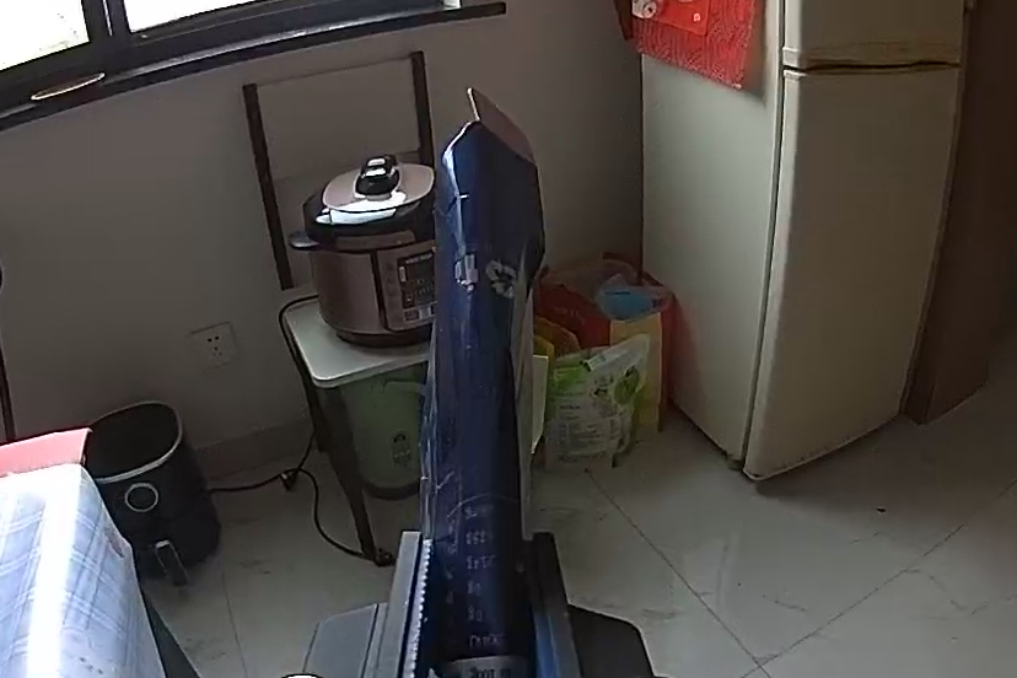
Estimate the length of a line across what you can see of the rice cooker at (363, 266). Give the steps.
True size ≈ 30.8 cm
Edge pixels: (363, 162), (363, 344)
Size in the image = 344 - 162 = 182 px
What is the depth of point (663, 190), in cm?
153.8
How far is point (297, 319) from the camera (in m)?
1.42
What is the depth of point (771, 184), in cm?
121.2
